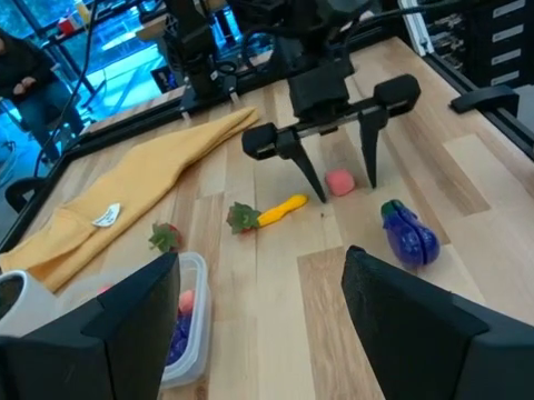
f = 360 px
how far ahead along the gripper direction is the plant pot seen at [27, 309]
about 21.8cm

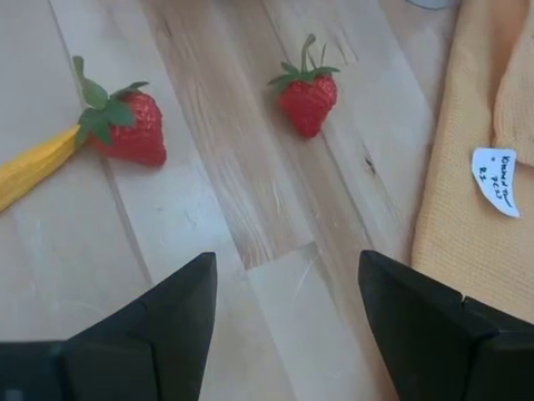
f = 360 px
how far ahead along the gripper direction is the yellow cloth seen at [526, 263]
about 11.3cm

